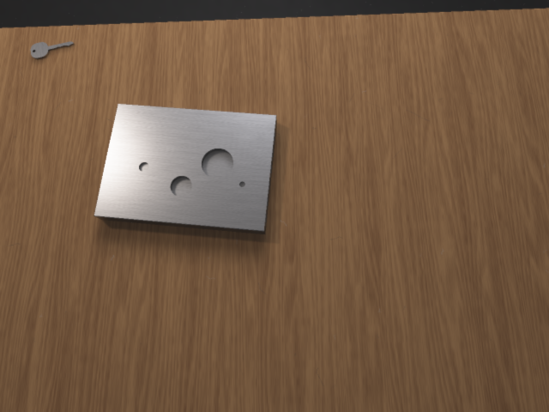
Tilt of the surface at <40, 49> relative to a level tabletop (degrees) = 0
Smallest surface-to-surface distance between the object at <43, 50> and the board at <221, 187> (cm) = 12
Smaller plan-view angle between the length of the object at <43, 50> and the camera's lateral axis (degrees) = 13
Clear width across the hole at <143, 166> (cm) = 1
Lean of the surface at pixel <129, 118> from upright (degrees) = 90
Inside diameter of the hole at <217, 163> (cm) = 4
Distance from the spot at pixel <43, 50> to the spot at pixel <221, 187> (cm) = 31
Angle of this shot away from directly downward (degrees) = 15
